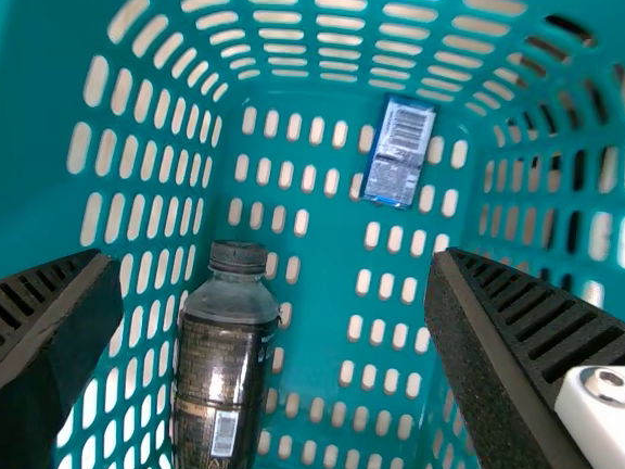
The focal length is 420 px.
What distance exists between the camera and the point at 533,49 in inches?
7.96

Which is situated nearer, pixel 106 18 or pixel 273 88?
pixel 106 18

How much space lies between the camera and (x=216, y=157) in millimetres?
315

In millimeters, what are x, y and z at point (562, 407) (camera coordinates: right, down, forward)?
(38, 26, 66)

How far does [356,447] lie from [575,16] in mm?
323

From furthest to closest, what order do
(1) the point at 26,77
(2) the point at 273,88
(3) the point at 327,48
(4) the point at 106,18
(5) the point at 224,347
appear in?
(2) the point at 273,88, (5) the point at 224,347, (3) the point at 327,48, (4) the point at 106,18, (1) the point at 26,77

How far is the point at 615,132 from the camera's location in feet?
0.604

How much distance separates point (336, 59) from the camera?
10.47 inches

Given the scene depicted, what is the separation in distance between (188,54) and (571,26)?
0.191 m

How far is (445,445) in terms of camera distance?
0.993 feet

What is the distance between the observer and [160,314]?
28.0cm

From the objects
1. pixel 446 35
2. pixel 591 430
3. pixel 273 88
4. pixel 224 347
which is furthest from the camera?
pixel 273 88

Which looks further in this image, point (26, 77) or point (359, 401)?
point (359, 401)

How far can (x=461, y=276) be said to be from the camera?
102 mm

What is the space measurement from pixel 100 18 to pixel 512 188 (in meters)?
0.242

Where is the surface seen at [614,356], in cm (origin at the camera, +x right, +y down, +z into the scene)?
(5.1, 2.1, 7.3)

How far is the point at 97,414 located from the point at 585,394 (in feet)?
0.798

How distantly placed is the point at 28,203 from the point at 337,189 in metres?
0.216

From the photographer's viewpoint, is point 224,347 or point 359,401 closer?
point 224,347

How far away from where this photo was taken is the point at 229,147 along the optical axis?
1.087 ft

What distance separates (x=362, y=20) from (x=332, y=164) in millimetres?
126

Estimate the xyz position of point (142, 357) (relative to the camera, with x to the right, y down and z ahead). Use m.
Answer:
(-0.109, 0.079, 0.270)

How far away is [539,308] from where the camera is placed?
0.287 feet
